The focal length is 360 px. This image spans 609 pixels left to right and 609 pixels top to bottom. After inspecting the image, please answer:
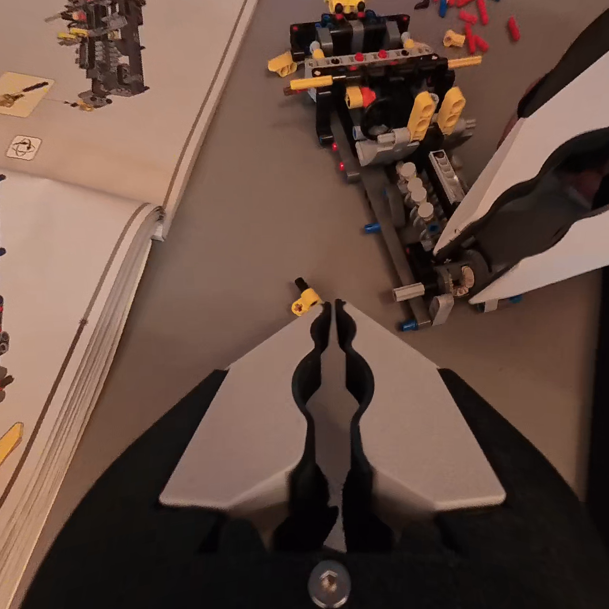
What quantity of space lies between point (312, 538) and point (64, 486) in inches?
4.42

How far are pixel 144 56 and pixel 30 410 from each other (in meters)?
0.243

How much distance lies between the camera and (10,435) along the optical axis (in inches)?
6.59

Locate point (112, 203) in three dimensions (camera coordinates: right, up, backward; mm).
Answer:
(-97, 50, -201)

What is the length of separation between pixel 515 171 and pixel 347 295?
98 millimetres

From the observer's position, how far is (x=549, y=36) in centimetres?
30.3

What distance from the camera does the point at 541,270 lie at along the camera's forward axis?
14.2cm

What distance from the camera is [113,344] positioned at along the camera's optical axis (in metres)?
0.188

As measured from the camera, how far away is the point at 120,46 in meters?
0.281

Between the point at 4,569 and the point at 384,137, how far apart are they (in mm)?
255

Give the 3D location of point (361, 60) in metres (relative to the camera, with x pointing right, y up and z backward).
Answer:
(0.039, 0.155, -0.242)

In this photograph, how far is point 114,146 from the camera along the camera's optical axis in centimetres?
24.0

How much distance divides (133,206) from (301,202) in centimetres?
9.2

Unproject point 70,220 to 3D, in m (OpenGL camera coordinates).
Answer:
(-0.116, 0.040, -0.197)

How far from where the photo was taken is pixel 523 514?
0.055 meters

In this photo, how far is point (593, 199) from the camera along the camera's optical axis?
0.170m

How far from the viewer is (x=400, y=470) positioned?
65 millimetres
